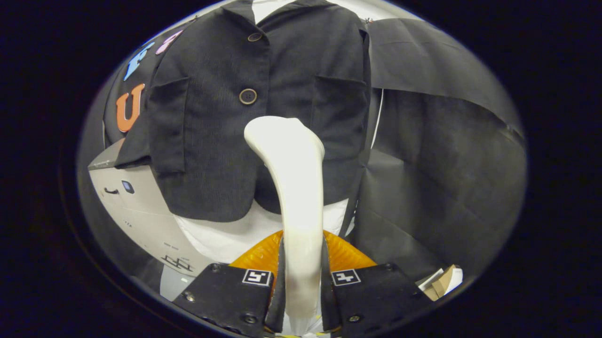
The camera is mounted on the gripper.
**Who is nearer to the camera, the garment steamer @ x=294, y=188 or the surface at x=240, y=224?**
The garment steamer @ x=294, y=188 is nearer the lens.

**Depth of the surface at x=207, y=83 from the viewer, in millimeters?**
132 millimeters.

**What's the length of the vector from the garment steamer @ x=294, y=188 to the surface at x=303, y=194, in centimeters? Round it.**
Around 1 centimeter.

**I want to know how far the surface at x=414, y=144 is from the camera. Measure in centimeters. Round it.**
It's about 57 centimeters away.

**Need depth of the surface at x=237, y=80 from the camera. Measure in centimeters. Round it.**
About 14 centimeters.

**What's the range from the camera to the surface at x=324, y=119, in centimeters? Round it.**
The camera is 19 centimeters from the surface at x=324, y=119.

